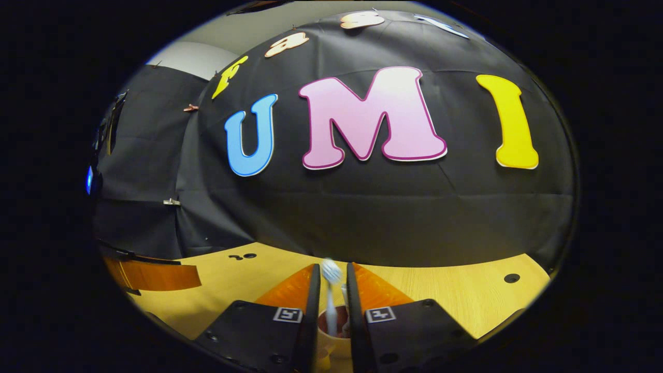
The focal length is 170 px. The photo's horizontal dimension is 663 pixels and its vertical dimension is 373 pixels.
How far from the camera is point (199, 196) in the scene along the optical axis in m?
0.67

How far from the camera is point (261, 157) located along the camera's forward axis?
0.52 m

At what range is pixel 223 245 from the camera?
694 millimetres

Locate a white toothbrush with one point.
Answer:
[331,271]

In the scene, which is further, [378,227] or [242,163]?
[242,163]

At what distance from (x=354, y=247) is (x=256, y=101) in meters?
0.68

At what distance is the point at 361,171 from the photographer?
0.40m

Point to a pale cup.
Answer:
[331,342]

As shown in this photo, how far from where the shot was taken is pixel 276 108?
1.534 feet

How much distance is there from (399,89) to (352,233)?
457 mm

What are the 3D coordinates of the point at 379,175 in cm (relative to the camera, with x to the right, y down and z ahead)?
(11.3, -4.2, 38.7)

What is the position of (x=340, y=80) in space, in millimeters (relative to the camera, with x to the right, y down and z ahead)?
(23, -349, 368)

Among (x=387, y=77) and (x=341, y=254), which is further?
(x=341, y=254)

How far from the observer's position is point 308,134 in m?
0.44

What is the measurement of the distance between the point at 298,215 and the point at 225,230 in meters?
0.49

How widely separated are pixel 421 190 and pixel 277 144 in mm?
440

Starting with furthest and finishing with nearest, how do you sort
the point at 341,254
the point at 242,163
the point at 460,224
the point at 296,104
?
the point at 242,163, the point at 341,254, the point at 296,104, the point at 460,224

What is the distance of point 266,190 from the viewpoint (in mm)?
560

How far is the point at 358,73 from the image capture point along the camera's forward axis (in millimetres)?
343
